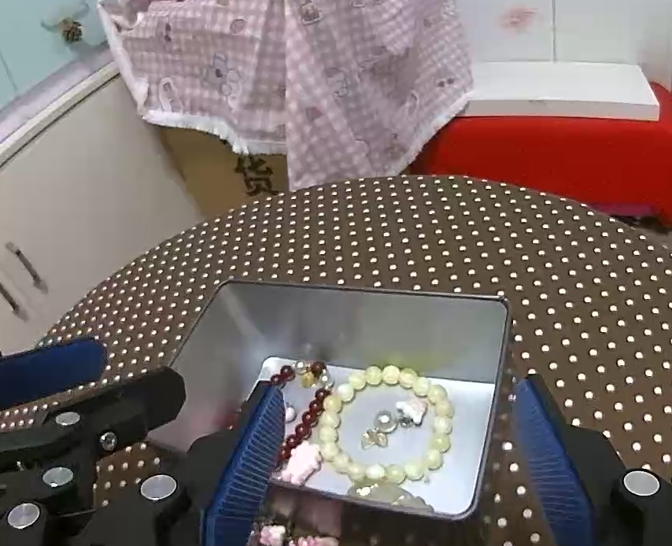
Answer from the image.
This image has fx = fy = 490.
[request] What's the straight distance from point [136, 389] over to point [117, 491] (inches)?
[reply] Around 6.3 in, point to point.
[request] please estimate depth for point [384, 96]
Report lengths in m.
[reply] The camera is 0.999 m from point [384, 96].
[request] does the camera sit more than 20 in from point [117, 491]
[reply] no
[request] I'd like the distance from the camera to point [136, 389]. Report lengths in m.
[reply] I'd estimate 0.137 m.
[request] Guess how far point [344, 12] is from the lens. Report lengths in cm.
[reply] 83.7 cm from the camera.
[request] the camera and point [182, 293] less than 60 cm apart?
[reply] yes
